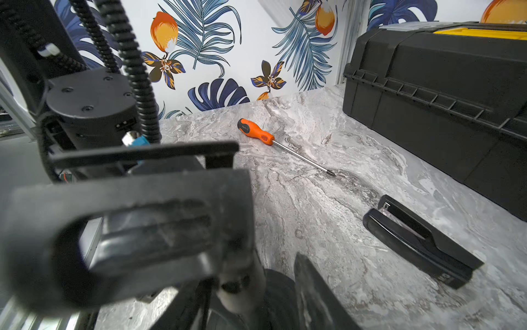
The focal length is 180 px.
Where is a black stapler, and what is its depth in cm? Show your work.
Pixel: (401, 229)
Edge pixels: (408, 260), (433, 226)
Apparent span = √((433 − 408)² + (260 − 226)²) = 42 px
True span ≈ 4.8 cm
Distance = focal length × true span / apparent span = 180 × 4.8 / 42 = 20.6 cm
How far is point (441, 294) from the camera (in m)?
0.20
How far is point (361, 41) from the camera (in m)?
0.41
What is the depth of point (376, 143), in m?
0.40
